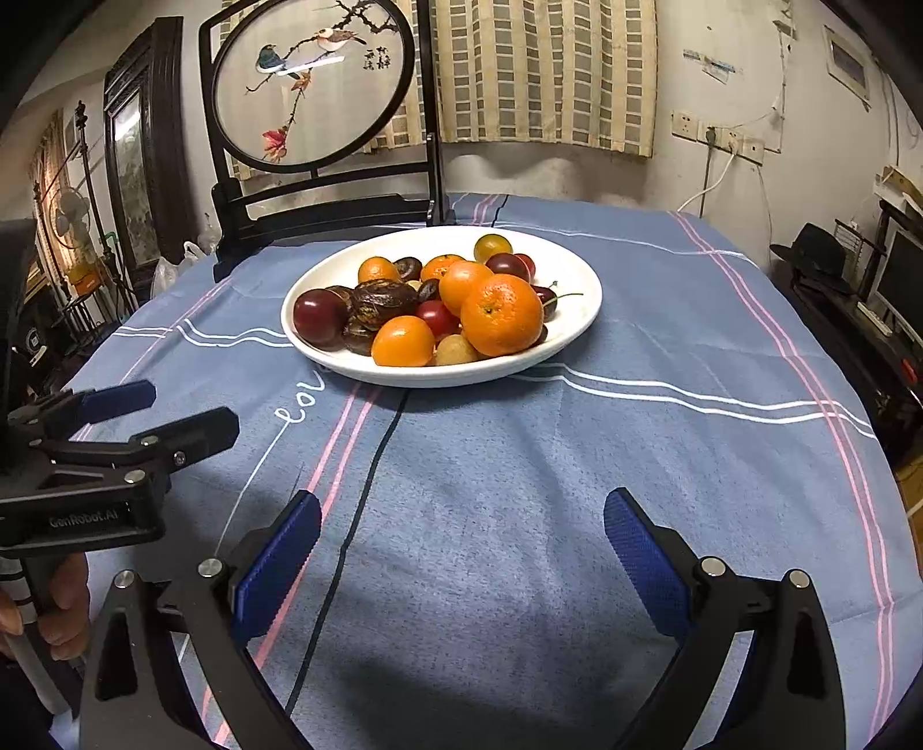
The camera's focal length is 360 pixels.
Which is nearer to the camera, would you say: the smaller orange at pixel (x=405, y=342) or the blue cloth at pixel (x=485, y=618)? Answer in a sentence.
Between the smaller orange at pixel (x=405, y=342) and the blue cloth at pixel (x=485, y=618), the lens is nearest to the blue cloth.

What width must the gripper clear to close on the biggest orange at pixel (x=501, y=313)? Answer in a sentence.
A grasp on the biggest orange at pixel (x=501, y=313) requires a jaw opening of about 4.4 centimeters.

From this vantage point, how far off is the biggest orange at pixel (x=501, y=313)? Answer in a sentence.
From the viewpoint of this photo, the biggest orange at pixel (x=501, y=313) is 17.4 centimeters away.

